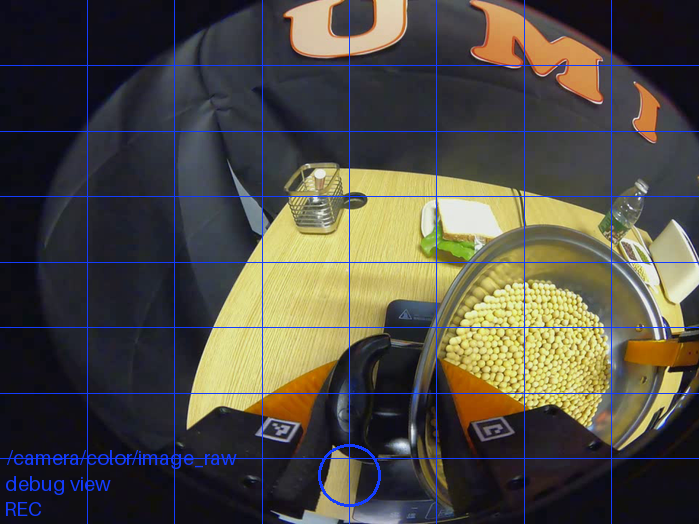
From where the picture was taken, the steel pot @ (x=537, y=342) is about 14.3 cm away.
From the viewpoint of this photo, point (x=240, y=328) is 26.8 cm away.
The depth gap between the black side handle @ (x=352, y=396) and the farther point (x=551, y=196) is 33.4 cm.
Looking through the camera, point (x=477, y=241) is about 30.6 cm away.
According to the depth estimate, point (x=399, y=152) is 48.8 cm from the camera.
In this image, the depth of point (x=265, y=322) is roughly 27.3 cm.
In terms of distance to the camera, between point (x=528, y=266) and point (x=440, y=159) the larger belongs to point (x=440, y=159).
